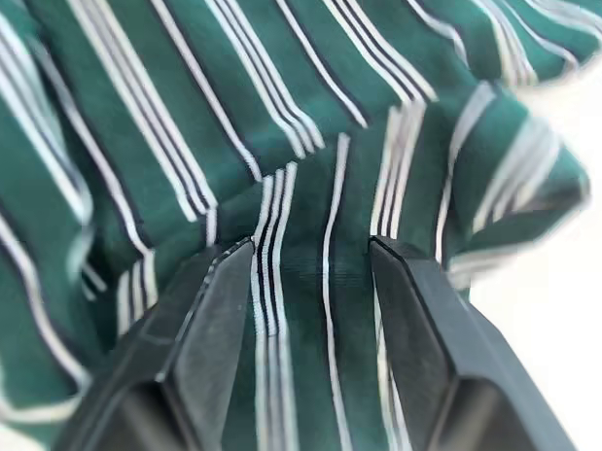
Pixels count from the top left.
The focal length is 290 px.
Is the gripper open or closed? It is open.
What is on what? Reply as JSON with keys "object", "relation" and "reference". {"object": "striped green cloth", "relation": "on", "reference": "pale surface"}
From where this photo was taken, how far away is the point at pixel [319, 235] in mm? 100
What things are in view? A crumpled green cloth with white and black stripes, a pale surface, and two dark gripper fingers are in view.
